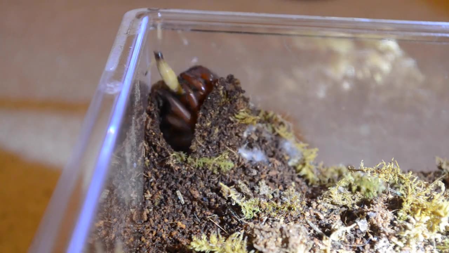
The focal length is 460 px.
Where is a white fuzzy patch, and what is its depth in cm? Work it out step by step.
Location: (253, 154)
Endpoints: (238, 150), (267, 159)
Span in pixels = √((267 - 238)² + (159 - 150)²) = 30 px
Physical span ≈ 1.1 cm
Distance from the camera = focal length · physical span / span in pixels = 460 · 1.1 / 30 = 16.9 cm
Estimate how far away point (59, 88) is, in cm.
22.7
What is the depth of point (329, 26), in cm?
16.1
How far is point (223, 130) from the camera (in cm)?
15.3
